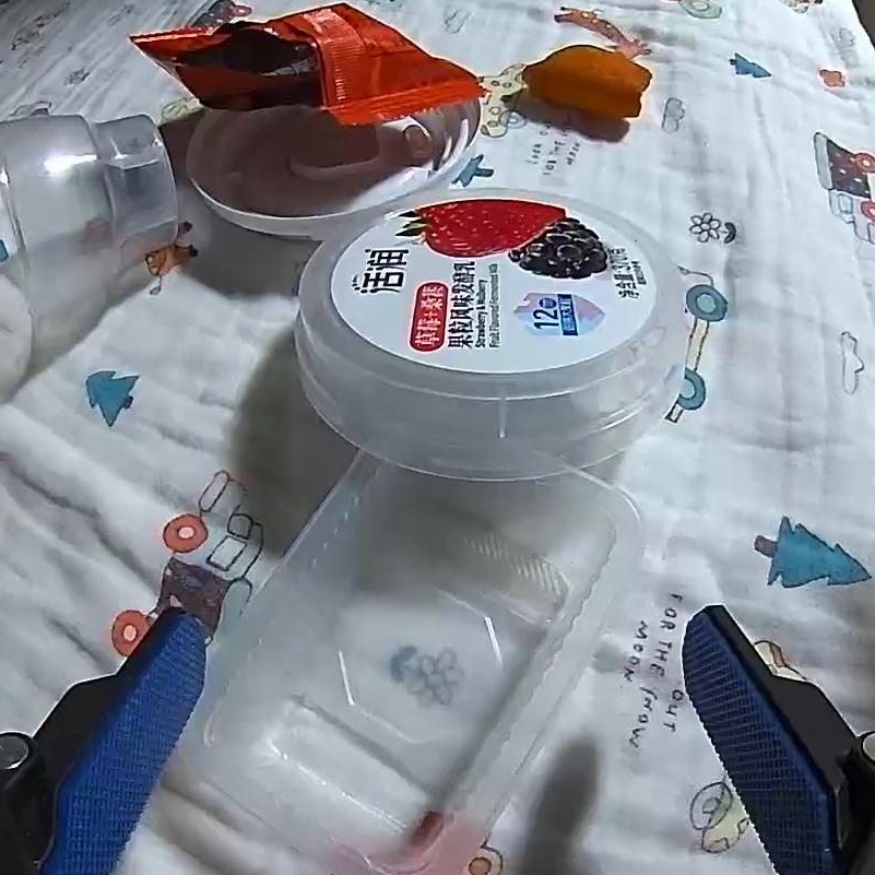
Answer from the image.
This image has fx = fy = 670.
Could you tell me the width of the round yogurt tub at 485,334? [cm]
Best guess: 8.3 cm.

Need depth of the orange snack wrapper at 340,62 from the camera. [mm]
It's 159 mm away.

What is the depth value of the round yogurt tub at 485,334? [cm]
About 13.1 cm.

